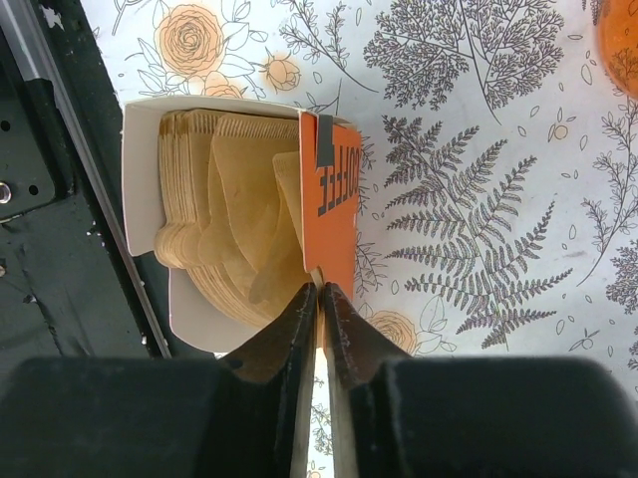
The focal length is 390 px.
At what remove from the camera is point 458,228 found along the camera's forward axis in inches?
9.22

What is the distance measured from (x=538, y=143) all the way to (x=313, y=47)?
5.49 inches

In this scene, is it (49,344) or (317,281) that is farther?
(49,344)

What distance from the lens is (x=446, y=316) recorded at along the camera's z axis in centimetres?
24.6

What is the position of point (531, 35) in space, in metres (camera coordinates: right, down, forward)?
(0.114, -0.113, 0.210)

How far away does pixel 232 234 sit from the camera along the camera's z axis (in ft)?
0.48

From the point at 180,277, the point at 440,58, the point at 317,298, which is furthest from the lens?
the point at 440,58

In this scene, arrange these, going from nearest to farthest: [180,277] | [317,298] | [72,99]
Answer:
[317,298] → [180,277] → [72,99]

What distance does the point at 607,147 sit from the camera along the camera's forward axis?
218mm

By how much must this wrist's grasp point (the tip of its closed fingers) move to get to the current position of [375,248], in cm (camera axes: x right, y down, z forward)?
(3.4, -1.6, 9.1)

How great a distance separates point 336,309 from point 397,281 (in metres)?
0.14

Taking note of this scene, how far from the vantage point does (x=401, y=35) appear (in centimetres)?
21.5

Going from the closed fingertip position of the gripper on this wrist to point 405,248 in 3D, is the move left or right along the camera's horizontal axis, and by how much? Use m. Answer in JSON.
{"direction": "right", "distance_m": 0.052}

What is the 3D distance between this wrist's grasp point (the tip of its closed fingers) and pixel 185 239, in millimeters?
54

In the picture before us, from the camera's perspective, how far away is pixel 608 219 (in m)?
0.23

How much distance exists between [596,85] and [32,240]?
35.4 centimetres

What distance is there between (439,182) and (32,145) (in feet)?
0.81

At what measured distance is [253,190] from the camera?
0.14m

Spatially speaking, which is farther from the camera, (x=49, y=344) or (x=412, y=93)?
(x=49, y=344)

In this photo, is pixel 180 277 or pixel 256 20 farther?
pixel 256 20

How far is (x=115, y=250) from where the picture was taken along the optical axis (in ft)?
0.84

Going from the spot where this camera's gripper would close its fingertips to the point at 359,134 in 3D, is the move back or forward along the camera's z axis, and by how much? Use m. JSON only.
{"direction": "forward", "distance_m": 0.070}

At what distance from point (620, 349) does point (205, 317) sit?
0.820 ft

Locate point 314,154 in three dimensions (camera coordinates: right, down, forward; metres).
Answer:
(-0.003, -0.027, 0.121)

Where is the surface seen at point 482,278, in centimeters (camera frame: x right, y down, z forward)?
(9.8, 2.2, 23.9)

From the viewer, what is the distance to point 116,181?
252 millimetres

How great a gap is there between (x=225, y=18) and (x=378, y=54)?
0.292 ft
